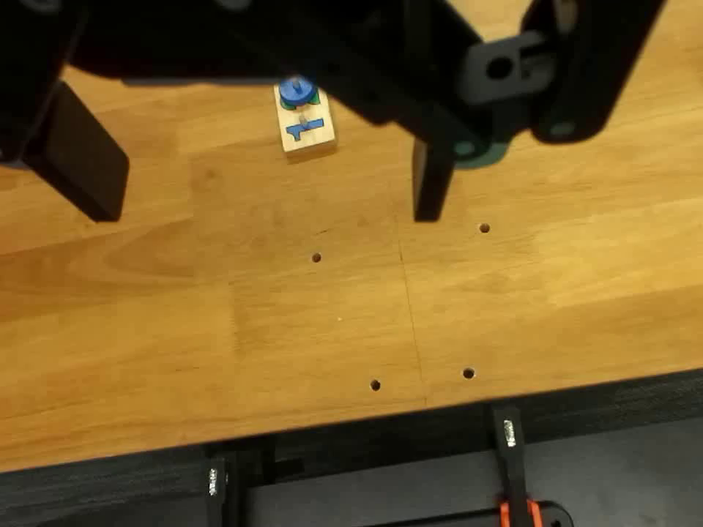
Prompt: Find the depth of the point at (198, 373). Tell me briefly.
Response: About 50.4 cm.

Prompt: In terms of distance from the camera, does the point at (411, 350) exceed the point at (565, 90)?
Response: yes

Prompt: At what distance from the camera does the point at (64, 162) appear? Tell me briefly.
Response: 13.1 cm from the camera.

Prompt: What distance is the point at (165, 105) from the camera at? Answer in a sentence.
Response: Its depth is about 59.5 cm.

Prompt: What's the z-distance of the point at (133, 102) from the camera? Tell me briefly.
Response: Roughly 60.5 cm from the viewpoint.

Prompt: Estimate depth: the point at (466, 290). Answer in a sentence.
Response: The point at (466, 290) sits about 48.7 cm away.

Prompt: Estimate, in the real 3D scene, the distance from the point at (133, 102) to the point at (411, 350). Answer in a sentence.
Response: My estimate is 41.3 cm.

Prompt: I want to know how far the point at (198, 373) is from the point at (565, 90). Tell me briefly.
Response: Roughly 46.7 cm in a straight line.

